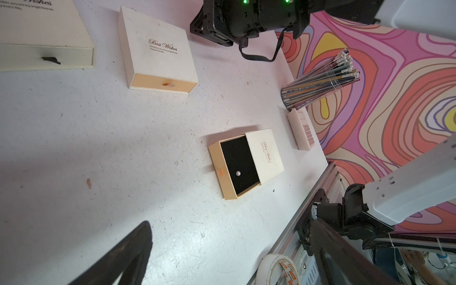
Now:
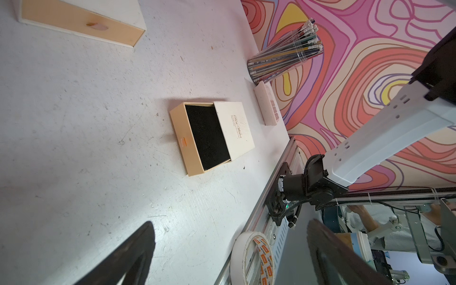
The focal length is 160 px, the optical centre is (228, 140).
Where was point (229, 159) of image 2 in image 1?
[258, 182]
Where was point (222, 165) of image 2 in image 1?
[252, 188]
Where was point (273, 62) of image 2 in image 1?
[306, 90]
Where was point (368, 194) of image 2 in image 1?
[437, 240]
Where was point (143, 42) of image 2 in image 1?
[195, 88]
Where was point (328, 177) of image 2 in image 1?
[369, 212]
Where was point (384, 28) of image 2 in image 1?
[440, 47]
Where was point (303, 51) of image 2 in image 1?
[337, 79]
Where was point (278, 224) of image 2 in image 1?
[309, 254]
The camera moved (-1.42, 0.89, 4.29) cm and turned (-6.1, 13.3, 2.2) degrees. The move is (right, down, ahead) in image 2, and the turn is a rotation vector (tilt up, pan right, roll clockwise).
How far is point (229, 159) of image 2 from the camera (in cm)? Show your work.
Match in image 1: (258, 182)
Lens distortion: small
Corrected for the turn = (258, 182) rotated by (6.1, -13.3, -2.2) degrees = (221, 163)
Parallax in x = 221 - 229 = -8 px, too small to triangulate
Depth ≈ 24.5 cm
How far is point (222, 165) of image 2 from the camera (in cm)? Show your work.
Match in image 1: (252, 188)
Lens distortion: small
Corrected for the turn = (252, 188) rotated by (6.1, -13.3, -2.2) degrees = (216, 169)
Parallax in x = 216 - 222 = -6 px, too small to triangulate
Depth ≈ 28.0 cm
